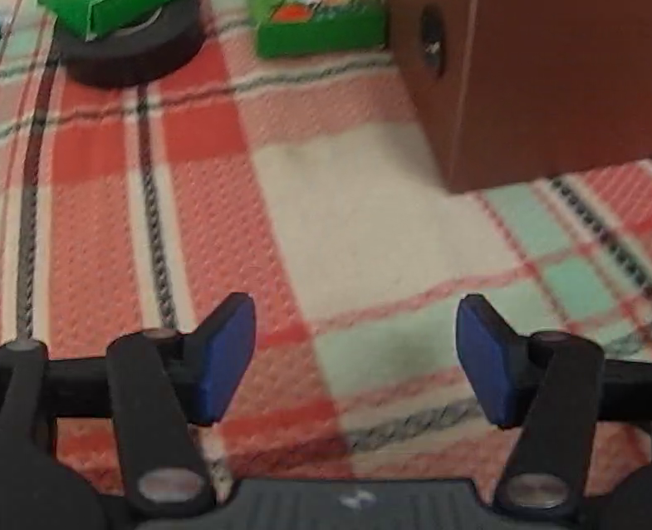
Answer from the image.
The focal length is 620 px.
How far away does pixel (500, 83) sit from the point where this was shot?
Around 18.0 cm.

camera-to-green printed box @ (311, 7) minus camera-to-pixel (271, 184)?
Around 3.4 cm.

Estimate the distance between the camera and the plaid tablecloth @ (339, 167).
Around 22.7 cm.

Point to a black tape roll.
(131, 43)

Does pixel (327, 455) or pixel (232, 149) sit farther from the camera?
Pixel (232, 149).

